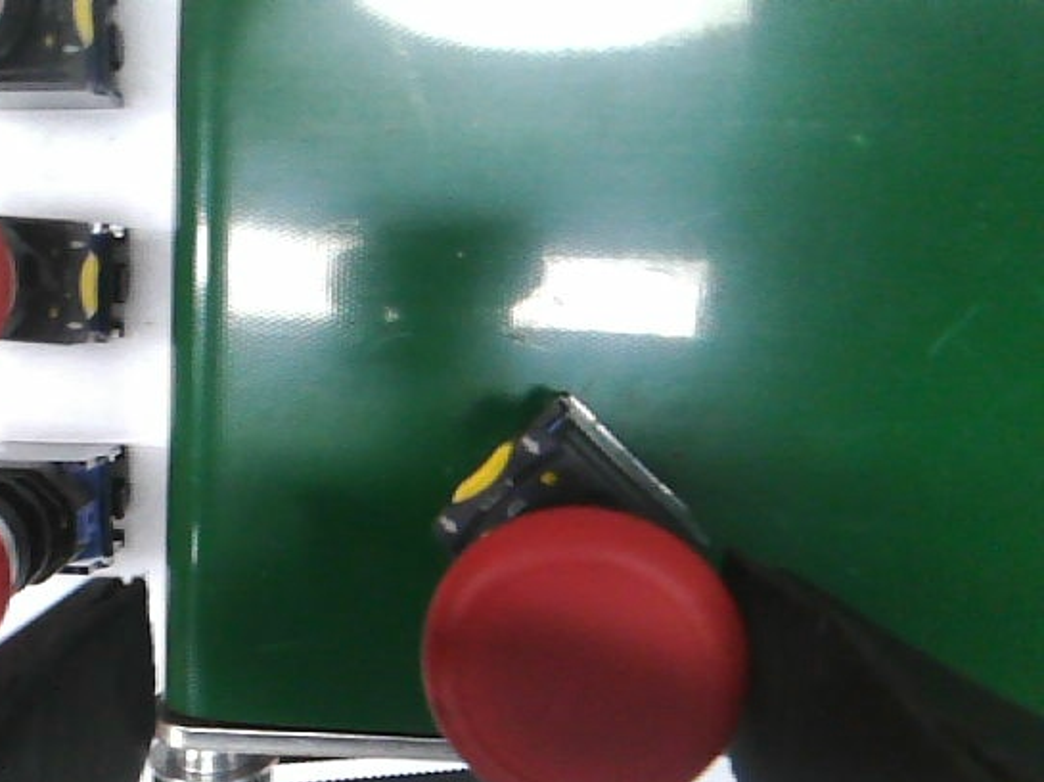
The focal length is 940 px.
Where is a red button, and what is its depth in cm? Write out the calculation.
Position in the image: (587, 643)
Edges: (424, 661), (746, 661)
Size in the image = 746 - 424 = 322 px
Actual size ≈ 3.7 cm
Depth = focal length × actual size / size in the image = 940 × 3.7 / 322 = 10.8 cm
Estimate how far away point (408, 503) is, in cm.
18.5
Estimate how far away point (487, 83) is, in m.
0.173
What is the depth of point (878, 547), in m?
0.183
